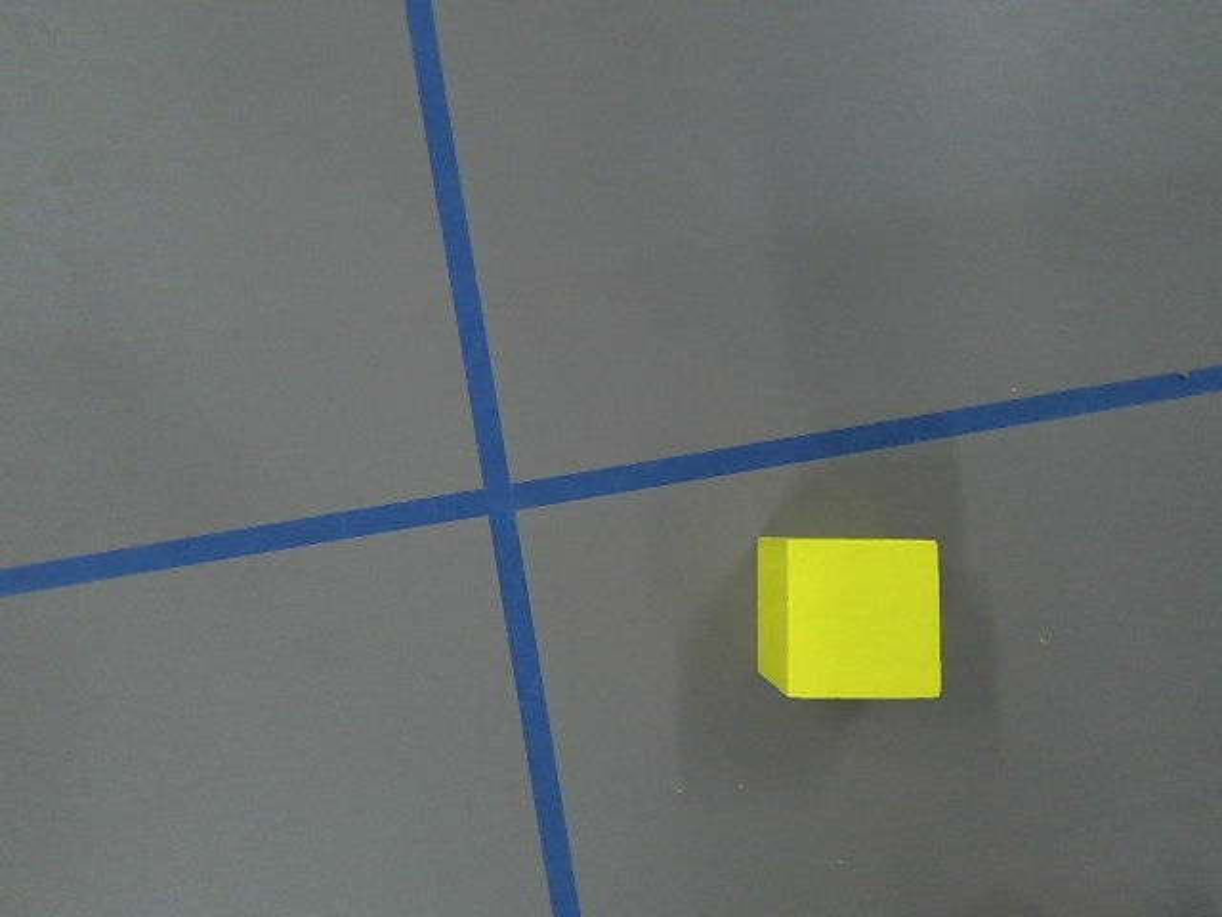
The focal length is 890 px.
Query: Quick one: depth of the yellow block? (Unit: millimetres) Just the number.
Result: 283
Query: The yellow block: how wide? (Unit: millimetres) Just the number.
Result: 60
